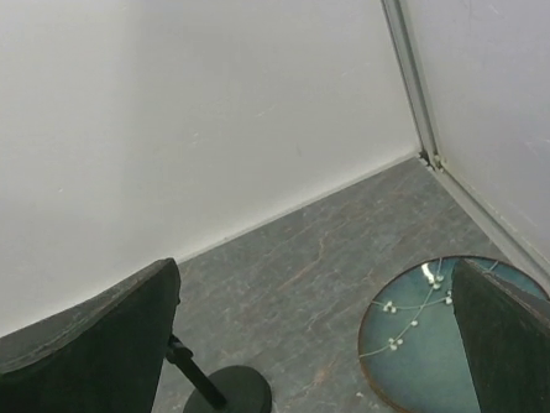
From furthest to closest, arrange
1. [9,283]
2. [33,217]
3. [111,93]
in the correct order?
[9,283] → [33,217] → [111,93]

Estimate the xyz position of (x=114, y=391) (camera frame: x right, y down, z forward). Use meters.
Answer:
(-0.035, 0.040, 0.108)

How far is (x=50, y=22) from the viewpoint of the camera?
2.188ft

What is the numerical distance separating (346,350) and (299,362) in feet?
0.198

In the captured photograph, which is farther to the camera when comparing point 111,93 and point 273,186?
point 273,186

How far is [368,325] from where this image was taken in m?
0.559

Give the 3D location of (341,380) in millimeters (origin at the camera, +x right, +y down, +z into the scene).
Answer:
(77, 198, 547)

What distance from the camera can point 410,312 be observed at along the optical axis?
0.562 m

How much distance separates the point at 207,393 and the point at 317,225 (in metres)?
0.327

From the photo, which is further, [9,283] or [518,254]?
[9,283]

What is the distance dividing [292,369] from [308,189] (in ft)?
1.173

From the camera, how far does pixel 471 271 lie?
127 millimetres

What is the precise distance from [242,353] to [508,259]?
0.360 metres

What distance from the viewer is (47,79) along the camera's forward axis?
70.5 centimetres

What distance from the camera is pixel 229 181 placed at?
0.831 meters

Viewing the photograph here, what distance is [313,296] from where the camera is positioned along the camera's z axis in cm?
66.6

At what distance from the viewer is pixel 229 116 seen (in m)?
0.771

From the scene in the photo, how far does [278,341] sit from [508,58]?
0.431 metres

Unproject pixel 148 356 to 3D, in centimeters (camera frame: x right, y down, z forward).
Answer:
(-3.2, 3.9, 12.8)

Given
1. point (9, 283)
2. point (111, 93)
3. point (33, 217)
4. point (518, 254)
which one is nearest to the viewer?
point (518, 254)

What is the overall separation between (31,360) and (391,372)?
48.5 cm

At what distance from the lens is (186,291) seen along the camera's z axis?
0.788m
